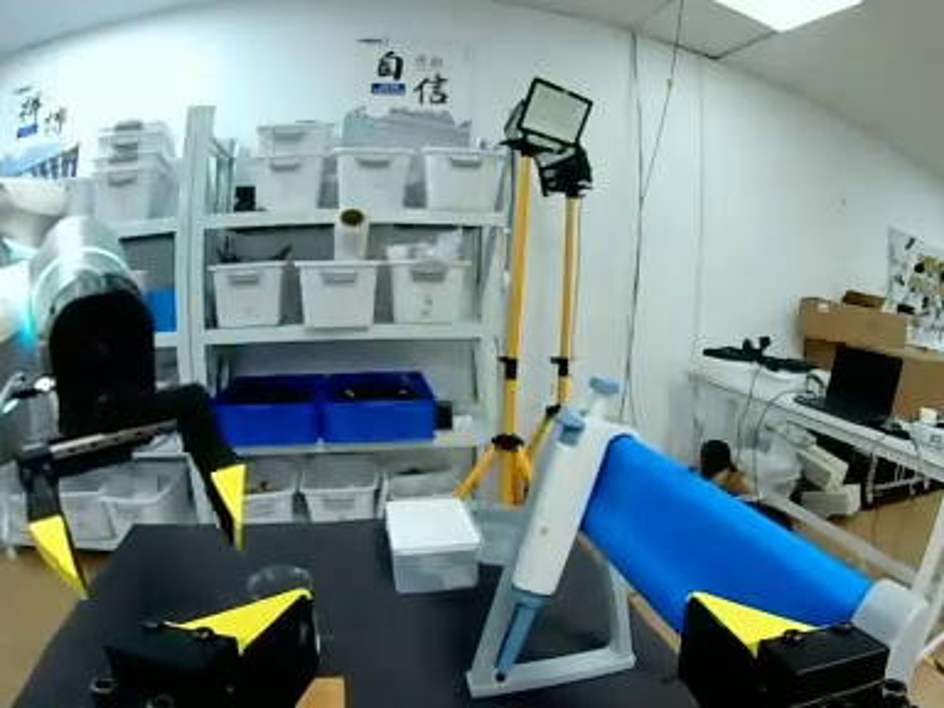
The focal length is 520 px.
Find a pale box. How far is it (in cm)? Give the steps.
Location: (436, 544)
Edge pixels: (388, 547), (482, 540)
Apparent size = sqrt((482 - 388)^2 + (547 - 540)^2) = 94 px
Physical size: about 10.9 cm
Distance = focal length * physical size / apparent size = 520 * 10.9 / 94 = 60.3 cm
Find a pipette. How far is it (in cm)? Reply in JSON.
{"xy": [546, 510], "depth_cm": 31.6}
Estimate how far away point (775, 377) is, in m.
1.944
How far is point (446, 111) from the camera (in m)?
2.120
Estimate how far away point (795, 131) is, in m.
2.637
